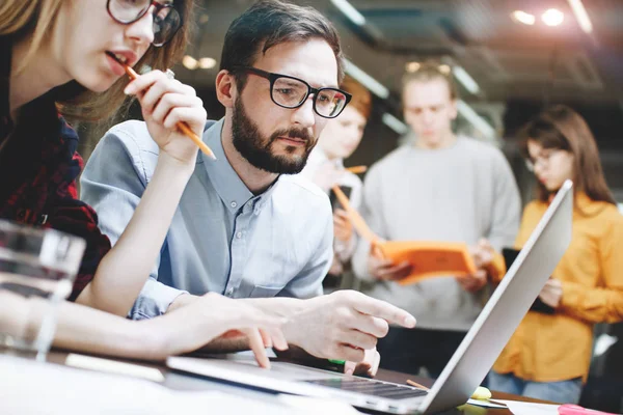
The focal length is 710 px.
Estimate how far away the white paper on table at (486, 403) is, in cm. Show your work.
Edge pixels: (465, 403), (506, 406)
Physical span ≈ 6.2 cm
Span in the image = √((506 - 465)² + (406 - 403)²) = 41 px
Distance from the camera = focal length × physical span / span in the image = 710 × 6.2 / 41 = 107.4 cm
